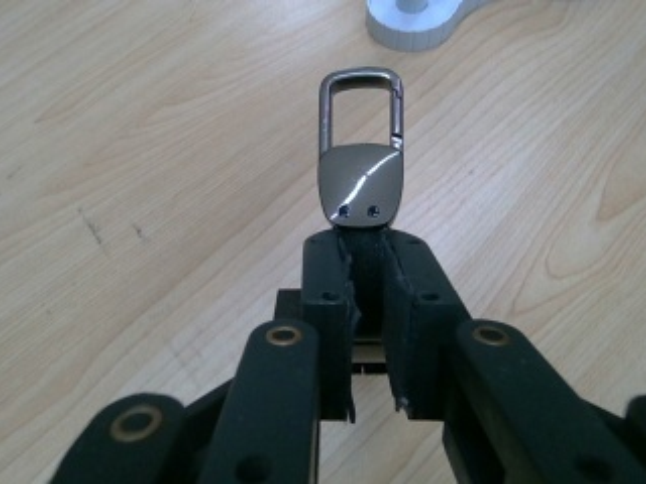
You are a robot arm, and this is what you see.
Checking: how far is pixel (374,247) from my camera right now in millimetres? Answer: 105
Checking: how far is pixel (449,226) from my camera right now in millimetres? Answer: 233
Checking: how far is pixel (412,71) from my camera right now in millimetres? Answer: 274
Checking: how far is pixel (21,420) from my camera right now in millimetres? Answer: 212
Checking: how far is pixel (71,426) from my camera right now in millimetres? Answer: 209
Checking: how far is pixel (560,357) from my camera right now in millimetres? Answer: 203
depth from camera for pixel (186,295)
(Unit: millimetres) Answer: 230
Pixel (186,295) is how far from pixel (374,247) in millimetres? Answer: 153
